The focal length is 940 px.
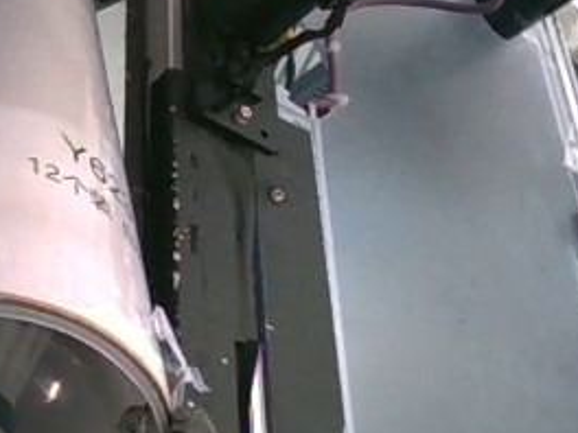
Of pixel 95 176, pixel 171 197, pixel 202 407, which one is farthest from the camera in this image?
pixel 171 197

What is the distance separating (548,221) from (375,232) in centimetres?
28.1

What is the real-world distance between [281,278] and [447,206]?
23.9 centimetres

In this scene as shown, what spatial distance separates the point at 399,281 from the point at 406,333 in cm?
4.1

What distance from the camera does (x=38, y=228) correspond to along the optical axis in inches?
5.42

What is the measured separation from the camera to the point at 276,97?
0.635 m

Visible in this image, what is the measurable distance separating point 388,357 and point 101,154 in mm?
447

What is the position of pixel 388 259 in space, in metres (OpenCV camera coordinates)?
(0.065, 0.030, 0.649)

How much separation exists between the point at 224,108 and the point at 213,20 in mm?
65

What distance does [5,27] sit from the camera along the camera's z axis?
0.615 ft

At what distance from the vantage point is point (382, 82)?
0.761 metres

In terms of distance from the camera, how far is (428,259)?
689 millimetres

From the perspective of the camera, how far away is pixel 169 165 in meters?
0.529

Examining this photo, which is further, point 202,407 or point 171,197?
point 171,197

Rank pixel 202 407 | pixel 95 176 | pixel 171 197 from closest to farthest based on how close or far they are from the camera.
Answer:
pixel 95 176
pixel 202 407
pixel 171 197

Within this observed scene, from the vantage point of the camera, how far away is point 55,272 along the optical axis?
132 millimetres

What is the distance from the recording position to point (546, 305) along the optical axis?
79.4cm

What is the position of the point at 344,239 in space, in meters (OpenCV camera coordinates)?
(0.034, 0.016, 0.621)

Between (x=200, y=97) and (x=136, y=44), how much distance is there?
0.167 ft

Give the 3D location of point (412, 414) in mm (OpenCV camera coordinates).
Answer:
(75, 123, 587)

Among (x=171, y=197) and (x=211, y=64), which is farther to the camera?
(x=211, y=64)

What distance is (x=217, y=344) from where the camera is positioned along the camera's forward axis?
490 millimetres
